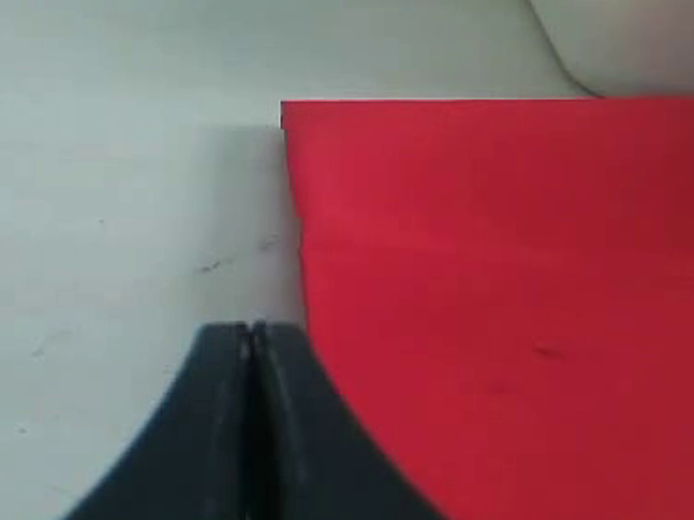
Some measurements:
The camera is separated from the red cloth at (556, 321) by 34.7 cm.
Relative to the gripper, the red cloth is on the right.
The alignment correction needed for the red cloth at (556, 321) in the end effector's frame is 11.6 cm to the right and 11.2 cm down.
